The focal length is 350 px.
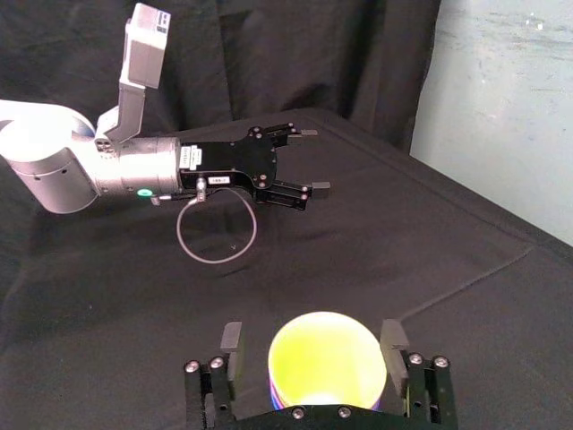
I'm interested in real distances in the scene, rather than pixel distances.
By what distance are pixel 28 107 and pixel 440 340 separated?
45.2 cm

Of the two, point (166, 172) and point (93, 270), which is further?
point (93, 270)

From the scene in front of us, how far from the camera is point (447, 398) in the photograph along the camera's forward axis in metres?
0.139

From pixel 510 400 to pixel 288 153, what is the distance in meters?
0.487

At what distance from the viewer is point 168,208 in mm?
510

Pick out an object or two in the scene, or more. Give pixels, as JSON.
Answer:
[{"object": "lime yellow-green tapered plastic cup", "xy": [319, 357]}]

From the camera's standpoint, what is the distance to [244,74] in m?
0.768

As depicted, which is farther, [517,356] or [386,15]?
[386,15]

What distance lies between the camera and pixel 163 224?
48.0 centimetres

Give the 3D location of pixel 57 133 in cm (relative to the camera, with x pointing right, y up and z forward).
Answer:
(-21.0, 7.9, 31.5)

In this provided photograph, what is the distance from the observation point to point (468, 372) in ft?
0.966

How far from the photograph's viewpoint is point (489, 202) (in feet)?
1.629

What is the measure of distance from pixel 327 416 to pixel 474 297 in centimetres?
29.7

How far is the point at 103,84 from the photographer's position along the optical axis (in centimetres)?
68.3

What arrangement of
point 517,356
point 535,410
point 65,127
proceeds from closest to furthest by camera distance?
point 535,410 → point 517,356 → point 65,127

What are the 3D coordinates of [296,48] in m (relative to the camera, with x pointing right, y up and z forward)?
(0.015, 0.366, 0.747)

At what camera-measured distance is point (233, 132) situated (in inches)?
28.83

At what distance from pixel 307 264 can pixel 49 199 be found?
0.269m
